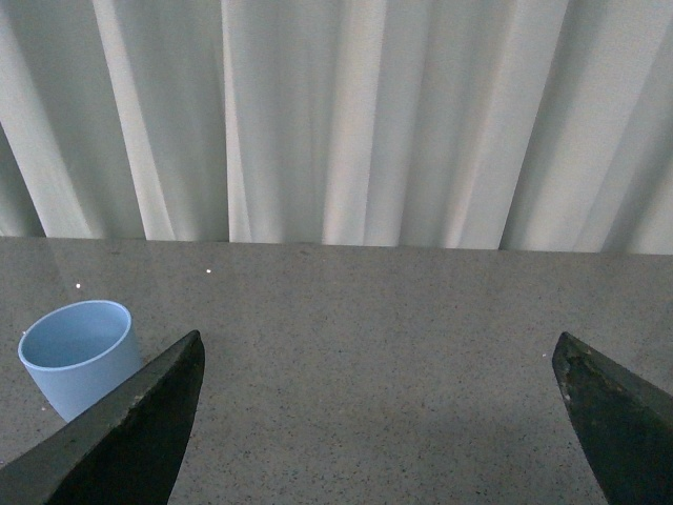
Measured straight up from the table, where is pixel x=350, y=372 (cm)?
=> 0.0
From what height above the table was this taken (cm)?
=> 32.9
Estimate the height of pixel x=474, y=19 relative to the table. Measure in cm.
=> 32.6
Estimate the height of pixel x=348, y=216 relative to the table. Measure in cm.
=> 5.1
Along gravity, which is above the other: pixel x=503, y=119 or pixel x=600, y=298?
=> pixel x=503, y=119
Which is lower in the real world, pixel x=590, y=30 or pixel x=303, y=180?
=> pixel x=303, y=180
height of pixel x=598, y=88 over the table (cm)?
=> 25.5
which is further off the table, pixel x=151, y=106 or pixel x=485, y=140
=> pixel x=151, y=106
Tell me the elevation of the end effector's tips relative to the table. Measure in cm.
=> 25.9
